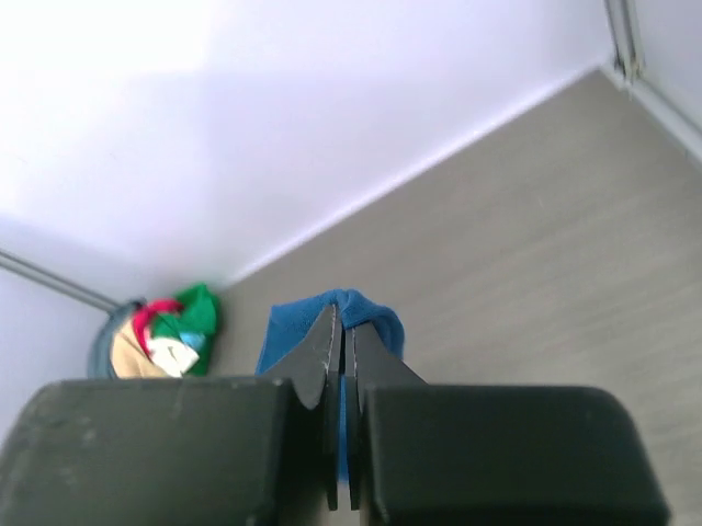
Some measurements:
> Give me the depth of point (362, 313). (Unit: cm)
Maybe 13.3 cm.
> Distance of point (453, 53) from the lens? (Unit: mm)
Roughly 679 mm from the viewpoint.
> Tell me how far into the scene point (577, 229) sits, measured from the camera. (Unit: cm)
Close to 58.6 cm.
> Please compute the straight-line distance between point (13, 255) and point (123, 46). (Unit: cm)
They're about 58.3 cm apart.
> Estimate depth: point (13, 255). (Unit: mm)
Point (13, 255) sits about 924 mm away.
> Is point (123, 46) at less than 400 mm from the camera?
No
